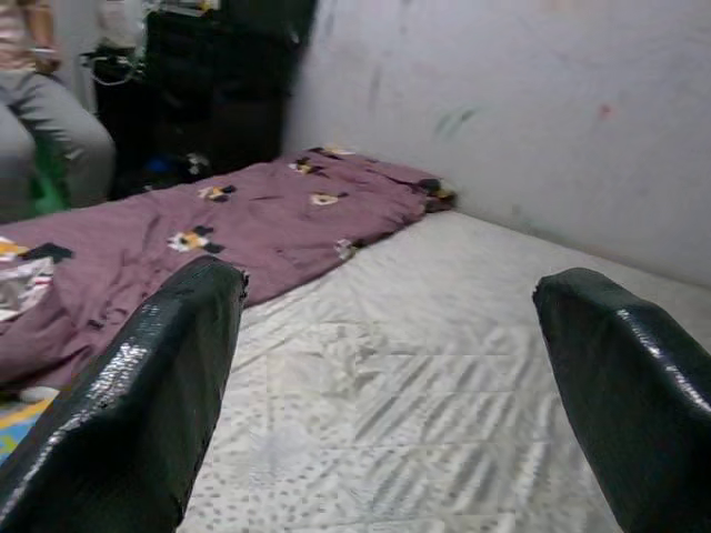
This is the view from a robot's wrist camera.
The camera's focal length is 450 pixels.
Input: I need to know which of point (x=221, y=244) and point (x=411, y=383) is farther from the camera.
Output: point (x=221, y=244)
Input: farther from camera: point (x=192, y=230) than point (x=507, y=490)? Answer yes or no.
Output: yes
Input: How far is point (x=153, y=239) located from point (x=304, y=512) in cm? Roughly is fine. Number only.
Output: 72
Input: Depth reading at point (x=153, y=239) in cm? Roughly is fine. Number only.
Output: 101
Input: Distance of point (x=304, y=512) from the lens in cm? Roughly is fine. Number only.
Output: 50
